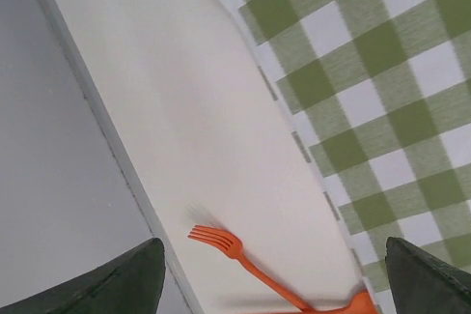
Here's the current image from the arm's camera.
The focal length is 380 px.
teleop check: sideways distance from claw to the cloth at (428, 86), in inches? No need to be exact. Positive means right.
4
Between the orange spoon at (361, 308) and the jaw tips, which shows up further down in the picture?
the orange spoon at (361, 308)
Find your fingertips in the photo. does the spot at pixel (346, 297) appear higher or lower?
lower
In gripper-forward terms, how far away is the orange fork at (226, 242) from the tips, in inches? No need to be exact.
4
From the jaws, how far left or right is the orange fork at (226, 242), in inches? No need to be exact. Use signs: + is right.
-2
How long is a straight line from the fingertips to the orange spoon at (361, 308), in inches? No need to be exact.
8
